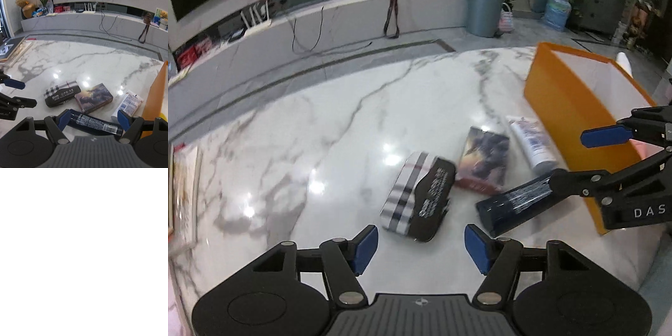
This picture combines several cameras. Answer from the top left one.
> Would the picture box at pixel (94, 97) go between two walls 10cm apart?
yep
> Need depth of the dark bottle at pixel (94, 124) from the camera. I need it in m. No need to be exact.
0.22m
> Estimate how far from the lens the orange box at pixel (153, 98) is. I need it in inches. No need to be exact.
9in
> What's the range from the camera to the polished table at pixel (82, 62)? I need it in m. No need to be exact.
0.40m
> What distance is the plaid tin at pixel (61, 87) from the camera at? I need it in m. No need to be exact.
0.29m
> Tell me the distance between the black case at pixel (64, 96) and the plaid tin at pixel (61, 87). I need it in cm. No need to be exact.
3cm
